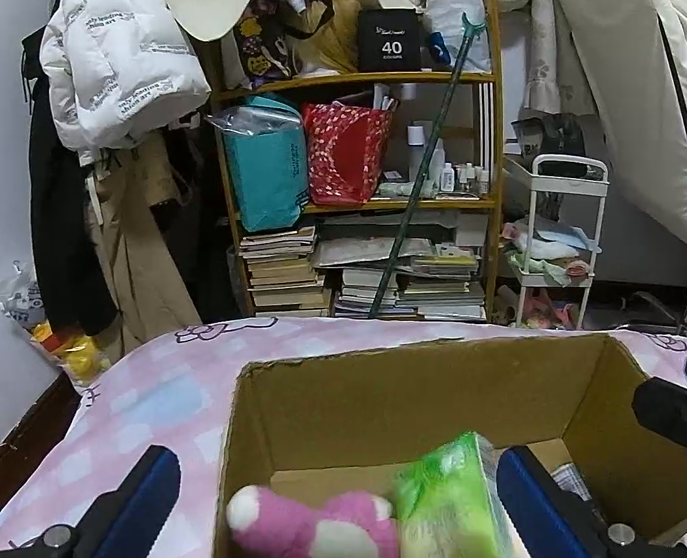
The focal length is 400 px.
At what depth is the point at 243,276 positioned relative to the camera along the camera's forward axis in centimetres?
107.5

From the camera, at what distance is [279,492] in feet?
0.836

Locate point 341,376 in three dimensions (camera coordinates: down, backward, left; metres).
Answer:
(0.056, -0.229, 0.001)

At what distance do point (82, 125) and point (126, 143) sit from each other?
0.680 feet

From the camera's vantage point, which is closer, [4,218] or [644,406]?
[644,406]

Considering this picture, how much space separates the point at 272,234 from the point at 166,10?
0.618 m

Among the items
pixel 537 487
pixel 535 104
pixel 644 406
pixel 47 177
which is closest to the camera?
pixel 537 487

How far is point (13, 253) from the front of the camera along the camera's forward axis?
824 millimetres

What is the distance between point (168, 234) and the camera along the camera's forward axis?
102.9 cm

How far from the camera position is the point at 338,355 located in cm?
22.3

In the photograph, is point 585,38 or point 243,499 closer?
point 243,499

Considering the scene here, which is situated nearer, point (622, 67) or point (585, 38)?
point (622, 67)

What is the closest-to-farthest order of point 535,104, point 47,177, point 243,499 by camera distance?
1. point 243,499
2. point 47,177
3. point 535,104

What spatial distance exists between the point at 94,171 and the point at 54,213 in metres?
0.138

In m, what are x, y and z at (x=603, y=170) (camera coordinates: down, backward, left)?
(-0.262, -0.743, -0.572)

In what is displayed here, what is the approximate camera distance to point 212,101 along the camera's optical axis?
88.7 cm

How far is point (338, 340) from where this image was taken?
0.456 m

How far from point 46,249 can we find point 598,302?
1726mm

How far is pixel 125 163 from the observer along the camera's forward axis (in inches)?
34.13

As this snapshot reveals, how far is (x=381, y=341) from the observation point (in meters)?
0.451

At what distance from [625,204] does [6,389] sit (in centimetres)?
201.6

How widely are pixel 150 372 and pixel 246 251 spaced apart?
2.041 ft

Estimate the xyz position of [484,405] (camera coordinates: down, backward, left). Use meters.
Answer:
(0.083, -0.251, -0.096)
